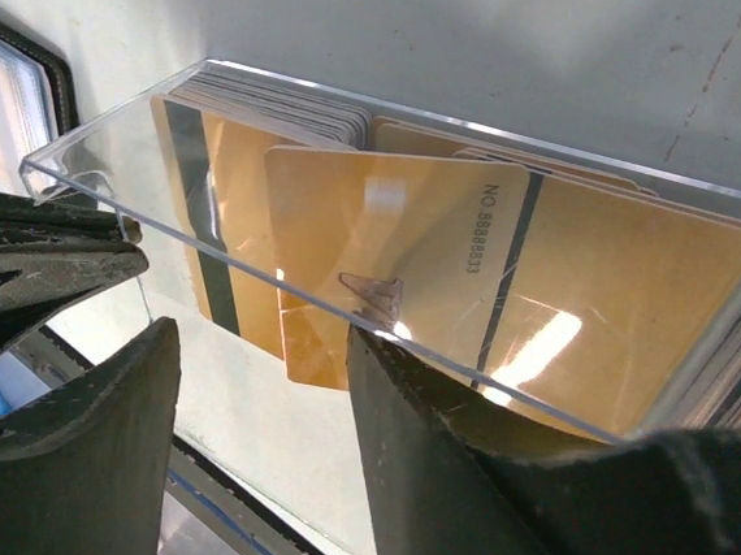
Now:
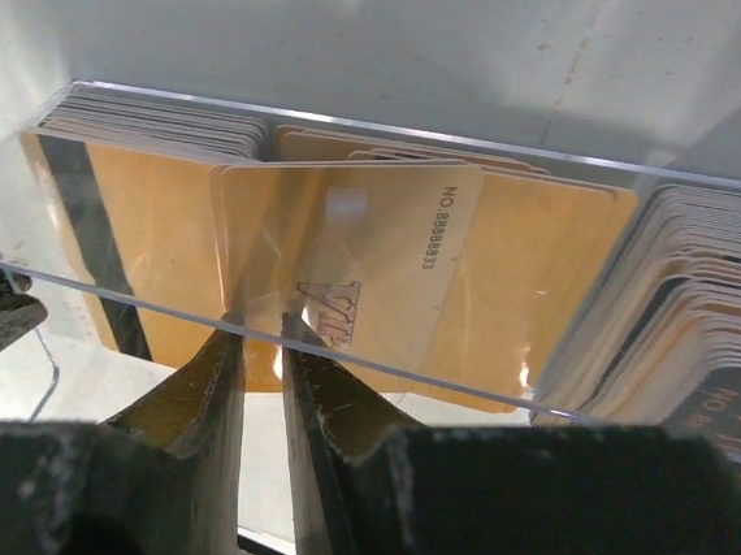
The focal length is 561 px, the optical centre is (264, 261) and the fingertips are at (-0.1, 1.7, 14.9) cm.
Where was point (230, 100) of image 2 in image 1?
[342, 88]
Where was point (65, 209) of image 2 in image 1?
[178, 168]
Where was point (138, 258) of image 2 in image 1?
[234, 221]
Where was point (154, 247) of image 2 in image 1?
[247, 214]
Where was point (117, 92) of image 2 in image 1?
[240, 72]
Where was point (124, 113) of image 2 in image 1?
[242, 91]
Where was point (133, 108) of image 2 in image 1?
[251, 87]
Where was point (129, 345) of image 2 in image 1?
[221, 315]
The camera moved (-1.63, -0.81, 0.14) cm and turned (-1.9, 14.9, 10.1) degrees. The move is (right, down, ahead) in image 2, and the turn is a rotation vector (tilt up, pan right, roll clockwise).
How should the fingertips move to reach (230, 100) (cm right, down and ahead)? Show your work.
Match in image 1: (342, 88)
Lens distortion: small
Corrected for the turn = (342, 88) rotated by (1.9, -14.9, -10.1) degrees = (162, 68)
Parallax in x = 162 - 230 = -68 px
Pixels from centre = 162 - 264 = -102 px
Depth = (focal length * move right - pixels from centre * move ahead) / parallax = (561 * (-1.63) - (-102) * 0.14) / (-68) = (-914.43 - (-14.28)) / (-68) = -900.15 / (-68) = 13.2 cm
Right of the camera = (x - centre x) * depth / focal length = (230 - 264) * 13.2 / 561 = -0.8 cm
Down from the camera = (y - centre y) * depth / focal length = (100 - 261) * 13.2 / 561 = -3.8 cm
From the fingertips = (right, down, depth) - fingertips = (-0.8, -3.8, 13.2) - (-0.1, 1.7, 14.9) = (-0.7, -5.5, -1.7) cm
If I closed now, would that point be between the fingertips? no
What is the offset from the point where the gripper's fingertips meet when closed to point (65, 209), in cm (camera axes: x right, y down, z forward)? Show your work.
Match in image 1: (178, 168)
Lens distortion: small
Corrected for the turn = (178, 168) rotated by (1.9, -14.9, -10.1) degrees = (0, 172)
Parallax in x = 0 - 65 = -65 px
Pixels from centre = 0 - 264 = -264 px
Depth = (focal length * move right - pixels from centre * move ahead) / parallax = (561 * (-1.63) - (-264) * 0.14) / (-65) = (-914.43 - (-36.96)) / (-65) = -877.47 / (-65) = 13.5 cm
Right of the camera = (x - centre x) * depth / focal length = (65 - 264) * 13.5 / 561 = -4.8 cm
Down from the camera = (y - centre y) * depth / focal length = (209 - 261) * 13.5 / 561 = -1.3 cm
From the fingertips = (right, down, depth) - fingertips = (-4.8, -1.3, 13.5) - (-0.1, 1.7, 14.9) = (-4.7, -3.0, -1.4) cm
If I closed now, would that point be between the fingertips? no
